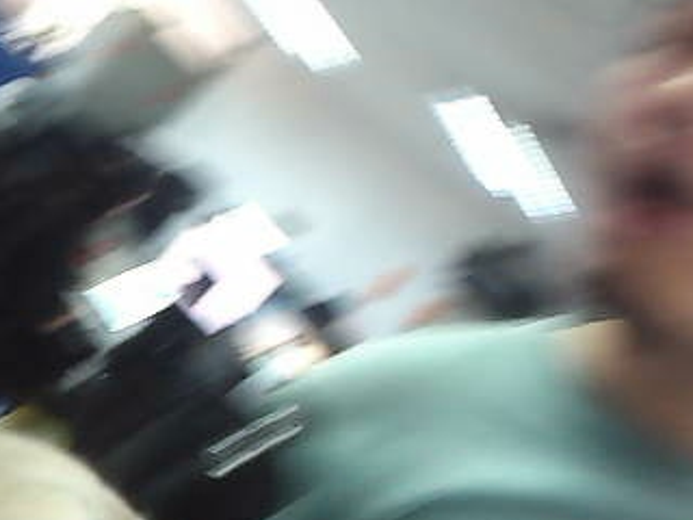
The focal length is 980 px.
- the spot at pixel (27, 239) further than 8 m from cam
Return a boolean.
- false
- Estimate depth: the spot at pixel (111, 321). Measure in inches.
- 145.7 in
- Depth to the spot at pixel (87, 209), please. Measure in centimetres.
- 355.2 cm
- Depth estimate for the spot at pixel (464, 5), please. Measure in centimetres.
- 465.7 cm
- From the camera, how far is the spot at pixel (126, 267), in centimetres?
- 429.6 cm
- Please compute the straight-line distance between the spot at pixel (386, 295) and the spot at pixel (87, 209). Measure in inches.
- 155.6 in
